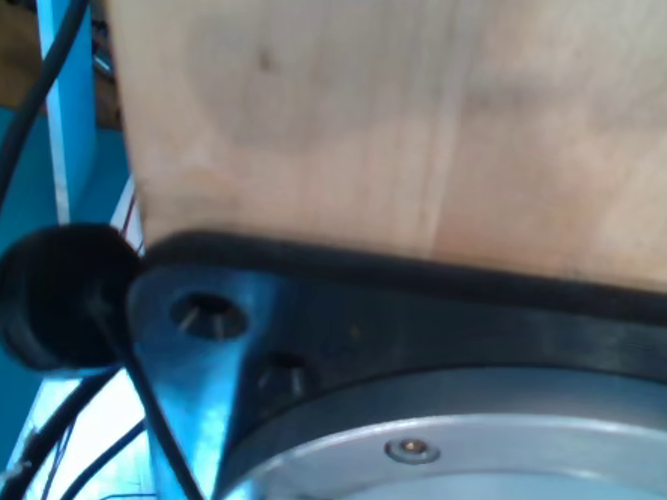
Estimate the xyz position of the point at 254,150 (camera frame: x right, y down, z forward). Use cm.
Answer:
(-1.0, -1.3, 11.5)

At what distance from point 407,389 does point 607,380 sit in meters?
0.029

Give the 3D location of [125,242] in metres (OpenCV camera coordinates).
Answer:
(-0.033, -0.001, 0.148)

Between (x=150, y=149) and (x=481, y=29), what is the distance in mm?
45

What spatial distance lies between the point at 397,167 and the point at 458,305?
2.4 centimetres

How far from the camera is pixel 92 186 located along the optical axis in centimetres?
128.5

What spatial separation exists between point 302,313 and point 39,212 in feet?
3.970

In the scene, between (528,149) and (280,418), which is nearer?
(528,149)

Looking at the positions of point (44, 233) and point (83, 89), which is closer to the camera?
point (44, 233)

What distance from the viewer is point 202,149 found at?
0.116m

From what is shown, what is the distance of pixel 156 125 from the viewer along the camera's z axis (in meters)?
0.114

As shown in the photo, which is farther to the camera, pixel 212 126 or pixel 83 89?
pixel 83 89

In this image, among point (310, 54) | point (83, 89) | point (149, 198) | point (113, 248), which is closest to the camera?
point (310, 54)

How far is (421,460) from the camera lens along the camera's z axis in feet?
0.471

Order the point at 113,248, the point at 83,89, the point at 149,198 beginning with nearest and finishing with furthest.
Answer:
the point at 149,198 < the point at 113,248 < the point at 83,89

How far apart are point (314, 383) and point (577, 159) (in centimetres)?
5.8

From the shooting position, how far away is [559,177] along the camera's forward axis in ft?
0.370

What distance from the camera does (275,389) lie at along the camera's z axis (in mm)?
148

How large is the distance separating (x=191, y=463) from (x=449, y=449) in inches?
2.05

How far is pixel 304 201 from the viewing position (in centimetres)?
12.1

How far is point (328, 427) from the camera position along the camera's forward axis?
141mm

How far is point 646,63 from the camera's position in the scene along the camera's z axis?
0.099 m

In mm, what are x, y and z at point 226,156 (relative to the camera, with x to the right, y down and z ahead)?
(-14, -12, 117)
